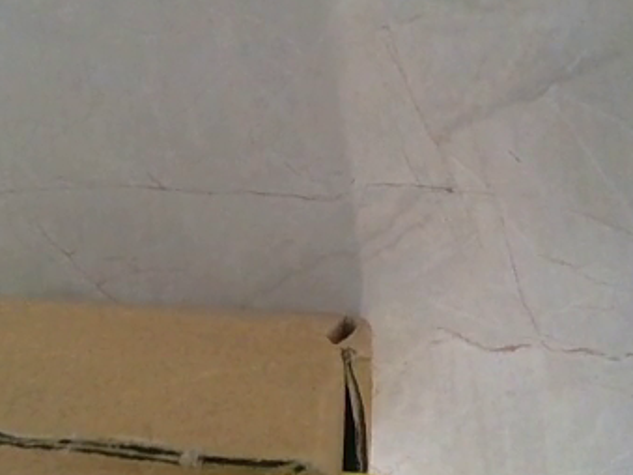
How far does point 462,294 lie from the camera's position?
0.771ft

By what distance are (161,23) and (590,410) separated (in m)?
0.190

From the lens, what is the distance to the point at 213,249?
0.245m

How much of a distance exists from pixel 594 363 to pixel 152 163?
158 millimetres

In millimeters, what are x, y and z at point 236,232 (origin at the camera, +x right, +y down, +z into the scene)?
(-27, -2, 244)

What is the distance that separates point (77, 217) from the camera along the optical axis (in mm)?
251

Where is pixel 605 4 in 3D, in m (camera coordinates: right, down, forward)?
(0.093, -0.075, 0.235)

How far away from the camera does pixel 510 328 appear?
0.233 m

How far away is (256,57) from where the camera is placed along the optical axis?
247 mm

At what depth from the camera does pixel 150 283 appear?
0.247 m

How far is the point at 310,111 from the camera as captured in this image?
24.4 centimetres

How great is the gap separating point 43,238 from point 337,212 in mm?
101

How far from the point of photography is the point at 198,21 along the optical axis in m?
0.250

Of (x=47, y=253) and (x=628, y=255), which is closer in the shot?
(x=628, y=255)

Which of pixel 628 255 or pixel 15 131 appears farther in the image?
pixel 15 131

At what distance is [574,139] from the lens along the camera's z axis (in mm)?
234

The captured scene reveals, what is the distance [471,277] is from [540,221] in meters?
0.028

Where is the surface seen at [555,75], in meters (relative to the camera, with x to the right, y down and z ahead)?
(0.077, -0.052, 0.235)

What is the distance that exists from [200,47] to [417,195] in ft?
0.291
